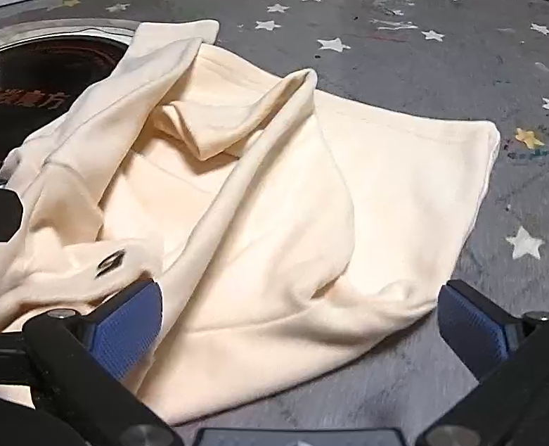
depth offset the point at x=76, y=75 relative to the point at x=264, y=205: 161 millimetres
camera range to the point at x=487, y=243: 261 millimetres
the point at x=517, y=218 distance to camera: 273 millimetres
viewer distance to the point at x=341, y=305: 213 millimetres
